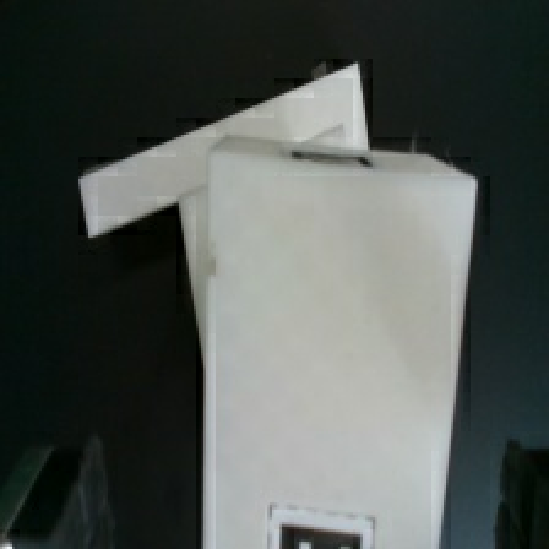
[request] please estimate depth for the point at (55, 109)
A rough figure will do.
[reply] 25 centimeters
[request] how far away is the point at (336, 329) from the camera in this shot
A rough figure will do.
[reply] 9 centimeters
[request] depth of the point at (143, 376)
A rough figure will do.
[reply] 26 centimeters
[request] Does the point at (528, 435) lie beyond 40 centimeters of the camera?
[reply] no
